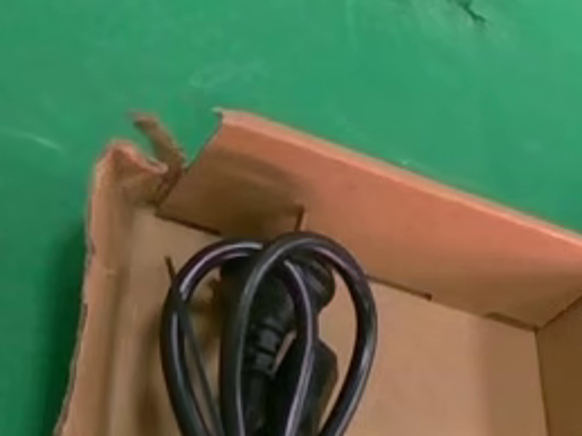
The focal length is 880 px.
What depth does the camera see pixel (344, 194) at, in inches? 11.5 in
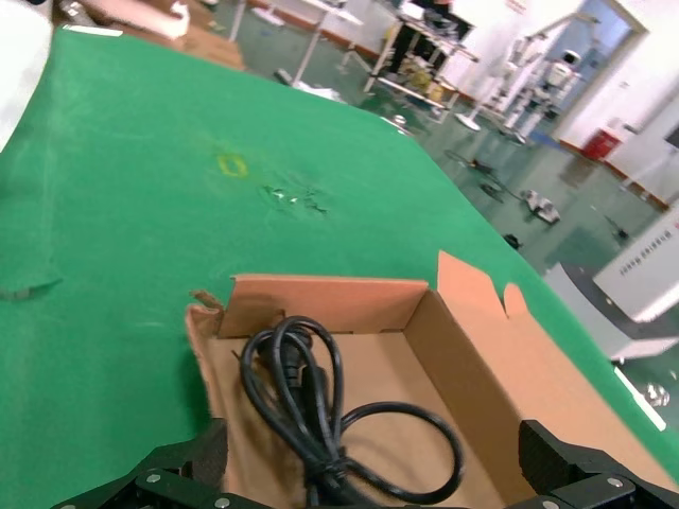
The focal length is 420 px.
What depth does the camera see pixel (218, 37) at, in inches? 78.9 in
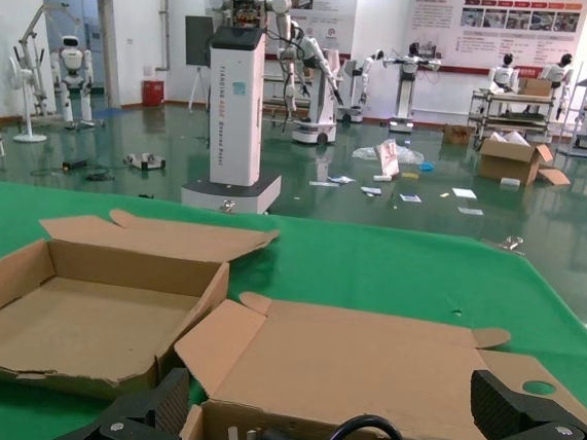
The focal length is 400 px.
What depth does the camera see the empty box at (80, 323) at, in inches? 17.6 in
